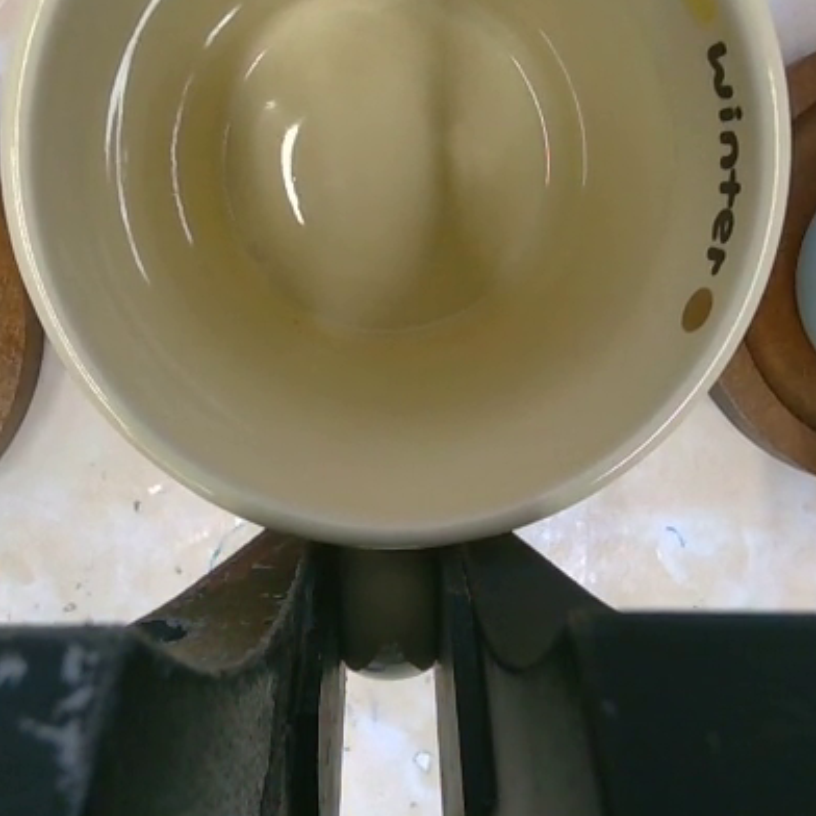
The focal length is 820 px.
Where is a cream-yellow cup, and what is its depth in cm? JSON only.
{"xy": [471, 386], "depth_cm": 12.1}
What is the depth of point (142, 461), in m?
0.186
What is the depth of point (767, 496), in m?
0.201
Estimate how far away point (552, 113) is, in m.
0.128
